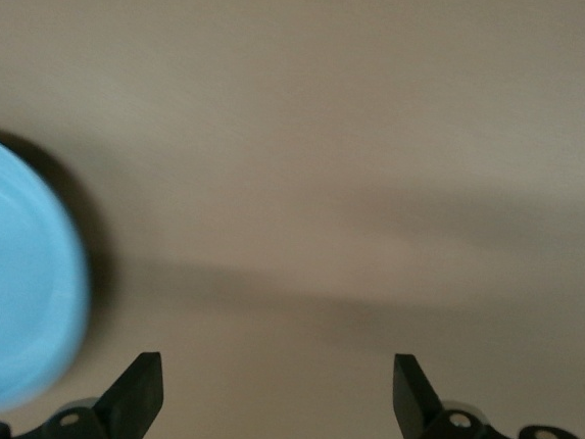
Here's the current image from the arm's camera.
the blue plate @ (18, 284) side relative to gripper (left/right) ... left
tool tip to the blue plate @ (18, 284) along axis ... 11.2 centimeters
